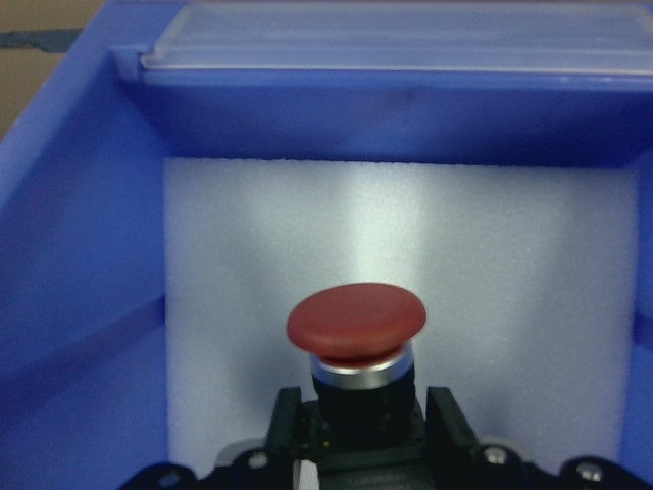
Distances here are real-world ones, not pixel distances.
Length of the straight line joining pixel (248, 225) and pixel (625, 288)? Tell me briefly.
Answer: Around 14.0 cm.
How far off is pixel (248, 225) from whoever took this picture? Tell me briefly.
Answer: Estimated at 17.8 cm.
Please verify whether the lens is less than 11 cm from pixel (210, 430). (Y/N)
Answer: N
Tell me the distance from the viewpoint to pixel (456, 363). Answer in a sentence.
Answer: The camera is 17.8 cm from pixel (456, 363).
what depth is pixel (625, 288) at
Tell me briefly.
Answer: About 17.1 cm.
If I'm looking through this camera, how far away is pixel (53, 313)? Answer in a sentence.
Answer: Its depth is about 11.7 cm.
Depth estimate for pixel (609, 398), please. Answer in a sentence.
Answer: It's about 17.5 cm away.
